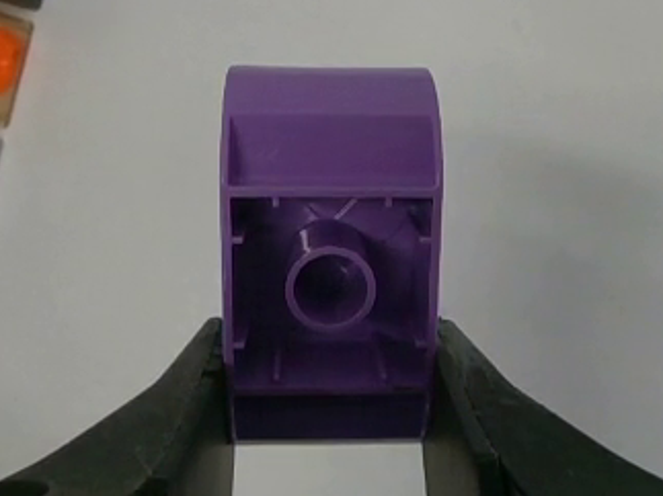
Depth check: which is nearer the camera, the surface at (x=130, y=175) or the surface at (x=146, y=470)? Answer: surface at (x=146, y=470)
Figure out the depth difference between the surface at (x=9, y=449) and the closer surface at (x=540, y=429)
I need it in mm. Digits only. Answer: 438
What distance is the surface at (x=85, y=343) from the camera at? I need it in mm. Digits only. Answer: 488
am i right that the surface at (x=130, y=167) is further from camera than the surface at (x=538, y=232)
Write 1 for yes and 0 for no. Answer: 1
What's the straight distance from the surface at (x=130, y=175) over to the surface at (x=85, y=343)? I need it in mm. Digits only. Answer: 106
